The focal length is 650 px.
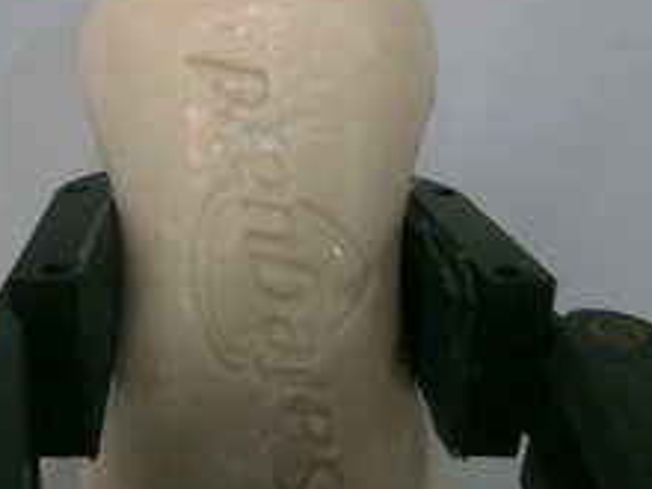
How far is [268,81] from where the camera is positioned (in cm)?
7.7

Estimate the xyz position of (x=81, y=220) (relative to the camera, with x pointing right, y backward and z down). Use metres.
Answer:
(-0.033, -0.083, -0.003)

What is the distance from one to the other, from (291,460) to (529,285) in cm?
3.5

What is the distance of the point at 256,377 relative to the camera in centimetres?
7.9

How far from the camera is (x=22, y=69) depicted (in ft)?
0.358

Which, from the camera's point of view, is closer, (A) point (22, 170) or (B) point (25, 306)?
(B) point (25, 306)

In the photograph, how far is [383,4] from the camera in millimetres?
82

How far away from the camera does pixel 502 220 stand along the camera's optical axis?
0.416 feet

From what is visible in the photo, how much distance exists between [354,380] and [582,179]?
0.071m

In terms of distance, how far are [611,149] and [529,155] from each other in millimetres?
16

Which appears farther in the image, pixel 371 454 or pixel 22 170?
pixel 22 170

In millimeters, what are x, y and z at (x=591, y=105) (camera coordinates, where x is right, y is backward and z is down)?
(49, -131, -26)

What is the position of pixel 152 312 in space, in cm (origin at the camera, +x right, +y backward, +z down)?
(-2.3, -8.1, 0.9)

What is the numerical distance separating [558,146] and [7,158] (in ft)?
0.336

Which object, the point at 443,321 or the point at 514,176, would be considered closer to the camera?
the point at 443,321

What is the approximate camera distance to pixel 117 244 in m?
0.089

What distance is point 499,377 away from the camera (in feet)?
0.266

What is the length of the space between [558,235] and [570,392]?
0.062m

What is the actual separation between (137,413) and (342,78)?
0.051m

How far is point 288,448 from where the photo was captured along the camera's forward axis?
0.264 feet

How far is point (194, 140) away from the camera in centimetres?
7.6
